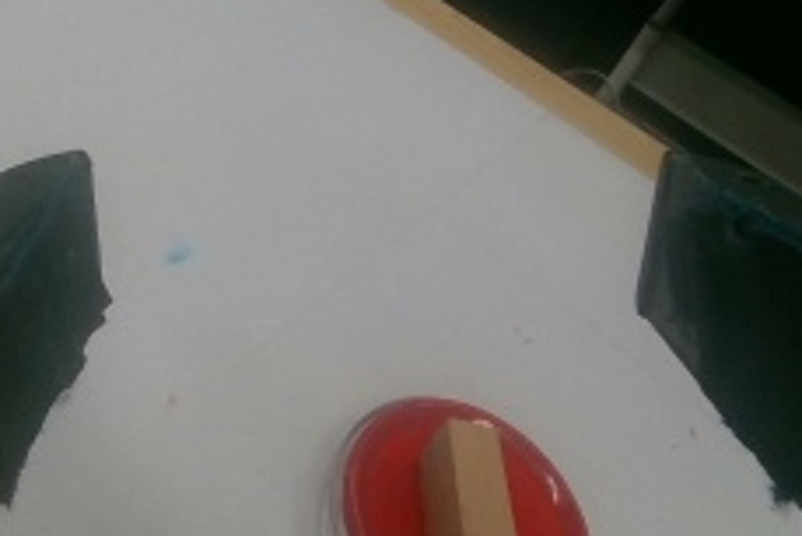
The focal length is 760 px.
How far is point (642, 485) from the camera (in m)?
0.263
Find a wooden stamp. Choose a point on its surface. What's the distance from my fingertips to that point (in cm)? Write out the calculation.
Where the fingertips would meet: at (370, 219), depth ≈ 11.2 cm
Wooden stamp: at (467, 499), depth ≈ 19.1 cm
Ahead = object depth - fingertip depth = 19.1 - 11.2 = 7.9 cm
Right of the fingertips ≈ 3.1 cm
Down from the fingertips ≈ 7.5 cm
Straight-line distance = √(ahead² + right² + down²) = √(7.9² + 3.1² + 7.5²) = 11.3 cm
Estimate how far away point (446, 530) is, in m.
0.192
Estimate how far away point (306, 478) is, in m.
0.224
